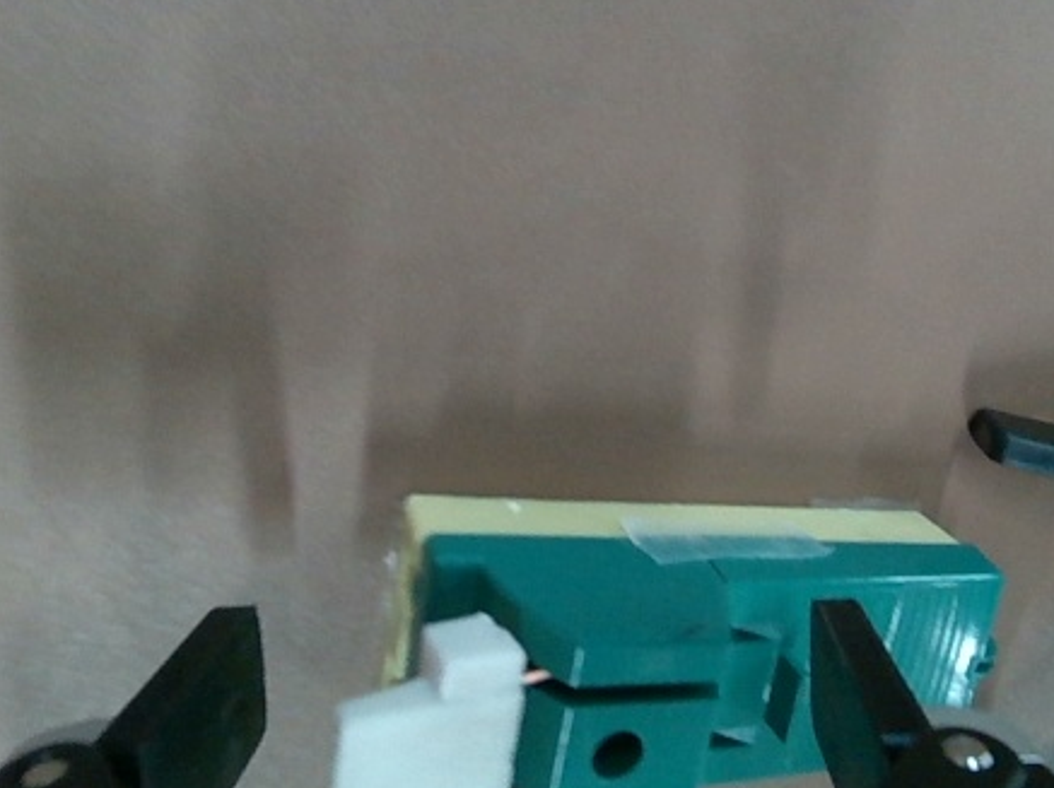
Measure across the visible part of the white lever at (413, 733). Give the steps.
Actual span ≈ 2.7 cm
Edges: (339, 725), (516, 746)
Span in the image = √((516 − 339)² + (746 − 725)²) = 178 px
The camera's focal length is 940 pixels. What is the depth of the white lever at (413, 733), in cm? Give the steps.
Distance from the camera = focal length × actual span ÷ span in the image = 940 × 2.7 ÷ 178 = 14.3 cm
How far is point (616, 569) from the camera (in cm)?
16.4
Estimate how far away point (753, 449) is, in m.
0.201
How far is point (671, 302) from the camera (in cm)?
18.6
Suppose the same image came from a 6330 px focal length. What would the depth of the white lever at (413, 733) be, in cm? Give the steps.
Distance from the camera = focal length × actual span ÷ span in the image = 6330 × 2.7 ÷ 178 = 96.0 cm
